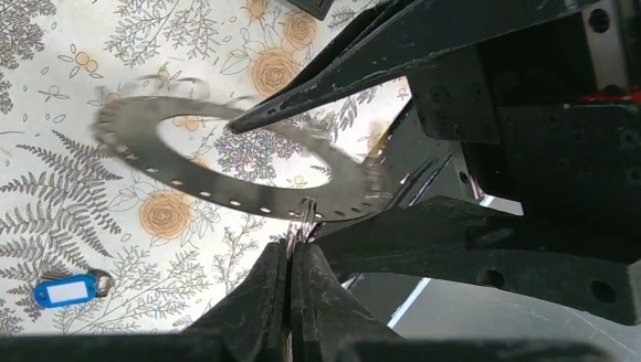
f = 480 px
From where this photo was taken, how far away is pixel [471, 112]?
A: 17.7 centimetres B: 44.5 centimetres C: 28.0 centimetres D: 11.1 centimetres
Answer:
A
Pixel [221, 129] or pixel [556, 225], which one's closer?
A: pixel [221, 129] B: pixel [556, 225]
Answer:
B
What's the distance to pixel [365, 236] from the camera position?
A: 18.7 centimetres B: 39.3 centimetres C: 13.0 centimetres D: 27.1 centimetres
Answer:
A
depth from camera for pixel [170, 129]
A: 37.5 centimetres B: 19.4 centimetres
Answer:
A
